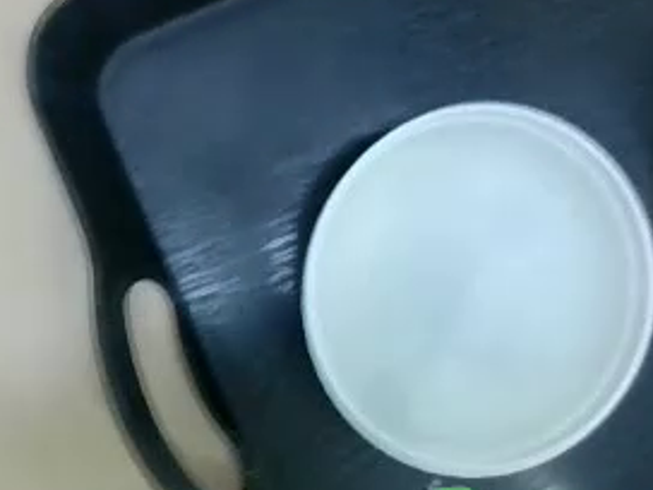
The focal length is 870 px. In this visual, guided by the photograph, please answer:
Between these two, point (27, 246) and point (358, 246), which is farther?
point (27, 246)

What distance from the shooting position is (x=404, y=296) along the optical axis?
10.69 inches

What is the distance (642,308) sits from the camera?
0.903 ft

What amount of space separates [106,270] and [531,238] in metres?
0.140

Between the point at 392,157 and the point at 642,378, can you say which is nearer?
the point at 392,157

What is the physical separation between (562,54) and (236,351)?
6.65 inches

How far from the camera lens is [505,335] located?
276mm

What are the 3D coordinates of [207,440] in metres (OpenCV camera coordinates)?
(-0.043, 0.071, 0.310)

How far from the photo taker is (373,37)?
318mm

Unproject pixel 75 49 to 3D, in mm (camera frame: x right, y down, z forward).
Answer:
(-87, -69, 291)

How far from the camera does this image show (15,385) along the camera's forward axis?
0.304m

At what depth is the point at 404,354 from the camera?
270 millimetres

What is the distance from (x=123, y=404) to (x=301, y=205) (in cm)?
9.5

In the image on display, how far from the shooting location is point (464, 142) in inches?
10.68

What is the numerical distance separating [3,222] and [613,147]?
23.4cm

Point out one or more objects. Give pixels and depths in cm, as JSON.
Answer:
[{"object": "grey bowl", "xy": [481, 282], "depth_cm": 27.6}]

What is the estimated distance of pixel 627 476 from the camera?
12.98 inches
